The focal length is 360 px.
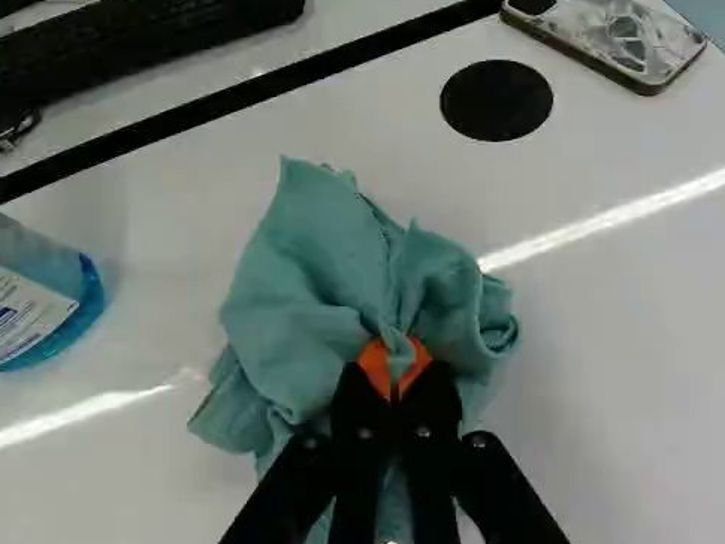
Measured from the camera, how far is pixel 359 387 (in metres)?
0.124

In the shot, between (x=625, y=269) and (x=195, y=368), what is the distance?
288 millimetres

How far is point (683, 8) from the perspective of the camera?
1297mm

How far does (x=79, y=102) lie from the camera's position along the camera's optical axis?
382 millimetres

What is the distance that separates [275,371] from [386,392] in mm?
49

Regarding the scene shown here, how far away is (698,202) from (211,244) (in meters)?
0.349

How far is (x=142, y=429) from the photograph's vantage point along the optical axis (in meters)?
0.231

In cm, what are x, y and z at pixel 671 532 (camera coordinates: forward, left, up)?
(15.6, -15.4, -13.0)

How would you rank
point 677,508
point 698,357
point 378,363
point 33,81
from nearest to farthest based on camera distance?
point 378,363, point 677,508, point 698,357, point 33,81

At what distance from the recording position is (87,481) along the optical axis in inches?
8.75

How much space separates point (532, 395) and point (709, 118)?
25.4 cm

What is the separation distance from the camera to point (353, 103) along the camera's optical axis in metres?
0.322

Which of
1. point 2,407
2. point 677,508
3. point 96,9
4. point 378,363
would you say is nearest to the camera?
point 378,363

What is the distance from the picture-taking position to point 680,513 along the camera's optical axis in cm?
15.8

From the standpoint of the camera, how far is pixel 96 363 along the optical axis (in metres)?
0.257

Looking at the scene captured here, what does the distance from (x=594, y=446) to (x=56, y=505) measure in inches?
12.51

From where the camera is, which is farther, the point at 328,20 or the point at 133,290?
the point at 328,20

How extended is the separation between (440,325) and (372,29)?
1.071 feet

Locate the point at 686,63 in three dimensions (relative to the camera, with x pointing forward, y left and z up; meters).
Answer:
(0.264, -0.256, 0.166)

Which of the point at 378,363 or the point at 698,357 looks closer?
the point at 378,363

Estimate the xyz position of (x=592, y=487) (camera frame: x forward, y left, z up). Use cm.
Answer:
(17.2, -12.1, -11.4)

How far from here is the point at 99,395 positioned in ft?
0.809

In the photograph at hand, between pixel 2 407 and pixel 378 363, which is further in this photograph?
pixel 2 407
